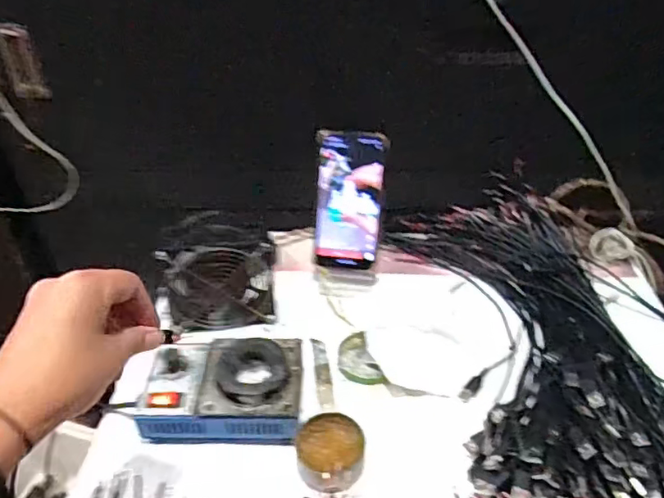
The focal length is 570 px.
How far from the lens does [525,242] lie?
0.714 meters

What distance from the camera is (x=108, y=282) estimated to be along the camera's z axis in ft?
1.142

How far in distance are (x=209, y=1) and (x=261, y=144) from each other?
0.644 ft

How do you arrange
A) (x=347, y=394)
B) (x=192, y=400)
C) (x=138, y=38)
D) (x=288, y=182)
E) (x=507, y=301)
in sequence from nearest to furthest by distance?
(x=192, y=400) → (x=347, y=394) → (x=507, y=301) → (x=138, y=38) → (x=288, y=182)

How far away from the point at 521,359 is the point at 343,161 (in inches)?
11.64

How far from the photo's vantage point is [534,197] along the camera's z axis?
0.723 m

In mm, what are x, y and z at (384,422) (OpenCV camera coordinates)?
(51, 169, 557)

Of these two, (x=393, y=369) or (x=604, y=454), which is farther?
(x=393, y=369)

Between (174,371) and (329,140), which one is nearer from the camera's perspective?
(174,371)

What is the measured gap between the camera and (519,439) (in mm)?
493

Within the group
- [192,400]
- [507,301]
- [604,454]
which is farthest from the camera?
[507,301]

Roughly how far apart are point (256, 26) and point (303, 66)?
8.0 centimetres

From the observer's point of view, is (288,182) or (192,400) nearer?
(192,400)

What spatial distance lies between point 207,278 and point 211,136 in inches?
11.17

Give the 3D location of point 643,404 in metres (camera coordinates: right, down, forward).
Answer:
(0.292, 0.146, 0.537)

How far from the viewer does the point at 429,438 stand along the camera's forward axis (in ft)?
1.776

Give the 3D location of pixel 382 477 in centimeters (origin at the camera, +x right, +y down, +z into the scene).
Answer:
(4.5, 20.3, 50.8)

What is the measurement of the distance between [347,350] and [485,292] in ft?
0.622

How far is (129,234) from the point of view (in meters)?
0.824

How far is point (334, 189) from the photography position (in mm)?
678

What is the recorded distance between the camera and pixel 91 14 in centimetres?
70.4

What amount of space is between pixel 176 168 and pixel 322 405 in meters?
0.421

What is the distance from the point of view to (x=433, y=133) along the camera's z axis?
0.769m
